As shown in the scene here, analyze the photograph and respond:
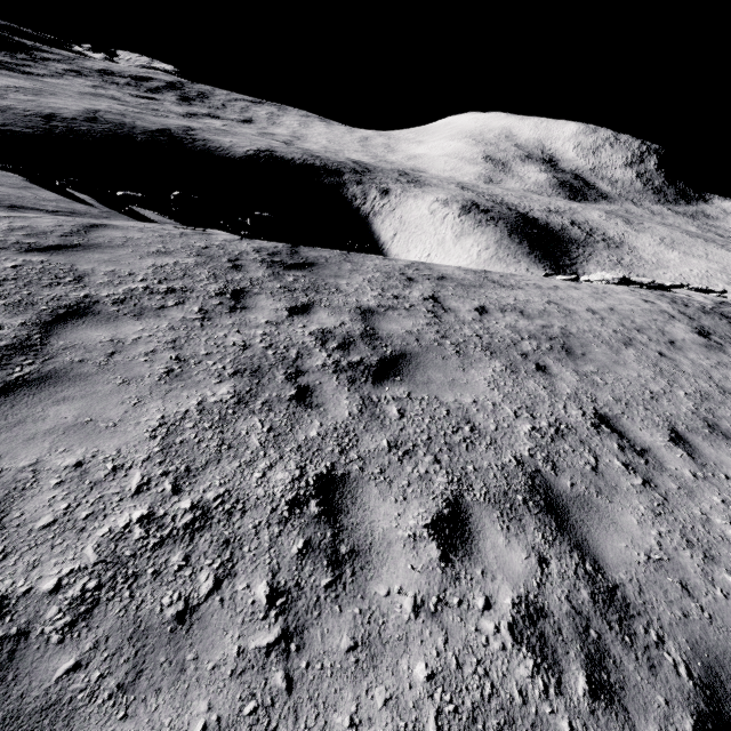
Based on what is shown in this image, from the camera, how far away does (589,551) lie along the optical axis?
3123 millimetres

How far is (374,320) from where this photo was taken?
6266 millimetres

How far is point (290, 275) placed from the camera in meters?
7.32

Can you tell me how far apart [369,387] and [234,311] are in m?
2.47

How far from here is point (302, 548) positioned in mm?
2604

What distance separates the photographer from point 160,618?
6.83 ft

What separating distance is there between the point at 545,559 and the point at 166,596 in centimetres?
277

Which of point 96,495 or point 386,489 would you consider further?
point 386,489

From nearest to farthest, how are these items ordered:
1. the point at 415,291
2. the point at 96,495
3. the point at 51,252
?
the point at 96,495 → the point at 51,252 → the point at 415,291

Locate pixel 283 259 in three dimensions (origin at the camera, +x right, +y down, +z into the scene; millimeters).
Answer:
(-1812, -2344, 8109)

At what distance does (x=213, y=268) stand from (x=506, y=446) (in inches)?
227

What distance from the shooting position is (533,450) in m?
4.14

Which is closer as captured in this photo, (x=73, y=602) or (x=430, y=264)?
(x=73, y=602)

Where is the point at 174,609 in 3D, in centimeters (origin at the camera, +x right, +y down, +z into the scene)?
(-112, 142, 213)

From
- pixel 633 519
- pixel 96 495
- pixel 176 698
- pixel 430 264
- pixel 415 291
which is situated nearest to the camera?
pixel 176 698

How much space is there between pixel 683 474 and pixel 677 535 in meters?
1.22

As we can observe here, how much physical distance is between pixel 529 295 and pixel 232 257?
7.88 metres

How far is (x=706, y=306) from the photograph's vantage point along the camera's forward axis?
47.6 ft

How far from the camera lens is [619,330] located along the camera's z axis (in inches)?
351

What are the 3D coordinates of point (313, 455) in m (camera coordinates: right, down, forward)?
(-0.48, 0.83, 3.38)

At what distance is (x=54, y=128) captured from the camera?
61531mm

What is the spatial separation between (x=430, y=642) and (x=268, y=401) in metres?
2.53

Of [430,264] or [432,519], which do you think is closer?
[432,519]
